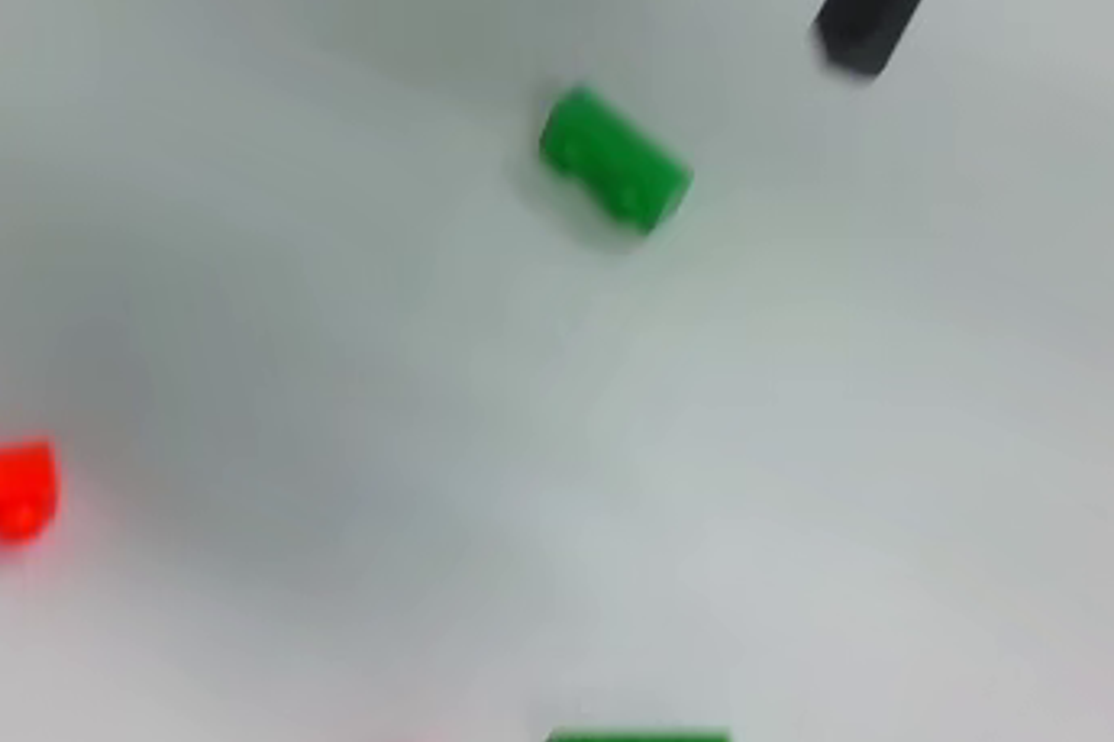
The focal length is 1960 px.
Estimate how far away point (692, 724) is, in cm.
34.9
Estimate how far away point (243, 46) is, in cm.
42.3
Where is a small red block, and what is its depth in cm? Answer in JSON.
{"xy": [14, 479], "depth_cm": 34.1}
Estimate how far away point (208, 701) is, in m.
0.338
